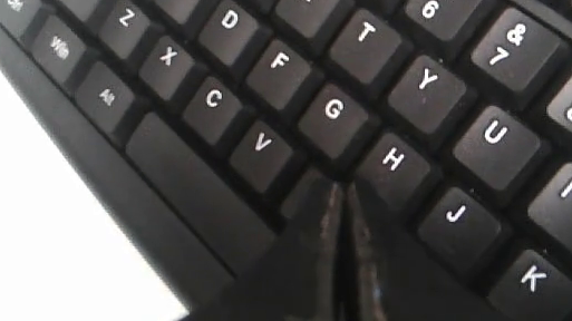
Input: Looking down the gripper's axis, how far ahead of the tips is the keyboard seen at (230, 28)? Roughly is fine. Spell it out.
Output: four centimetres
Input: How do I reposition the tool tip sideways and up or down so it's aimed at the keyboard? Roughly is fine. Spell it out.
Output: three centimetres to the left, four centimetres up
